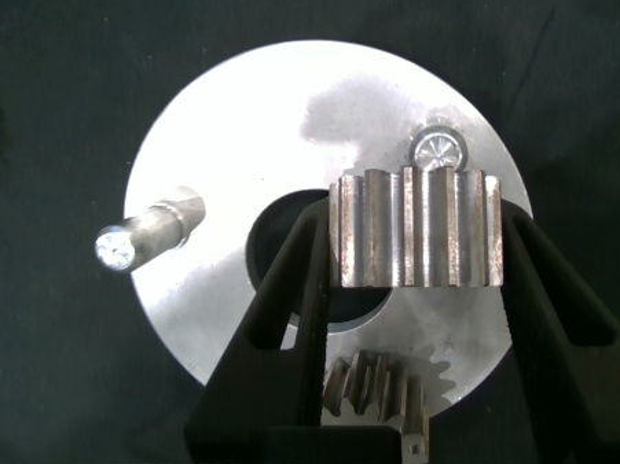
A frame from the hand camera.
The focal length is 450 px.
(1) Find the depth of the ridged silver gear near <413, 217>.
Solution: About 4.0 in.
(2) The ridged silver gear near <413, 217> less wide than 1.5 in?
Solution: yep
(3) Longest visible extent of the ridged silver gear near <413, 217>?
Solution: Maybe 1.5 in.
(4) Say the depth of the disc.
Solution: Roughly 5.3 in.
